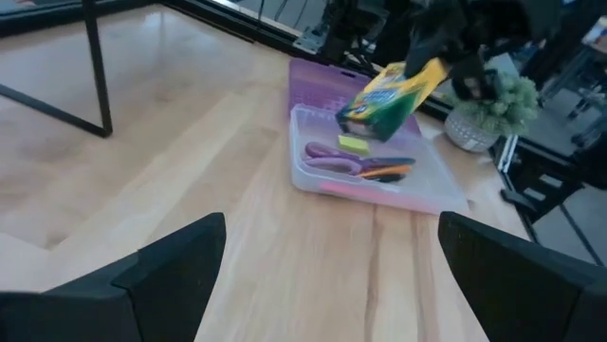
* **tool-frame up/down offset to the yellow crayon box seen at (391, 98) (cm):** up by 2.1
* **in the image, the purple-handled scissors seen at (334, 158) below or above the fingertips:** above
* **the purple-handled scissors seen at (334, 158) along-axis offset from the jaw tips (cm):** 26.4
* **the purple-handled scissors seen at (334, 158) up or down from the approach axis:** down
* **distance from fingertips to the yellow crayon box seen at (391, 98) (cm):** 23.8
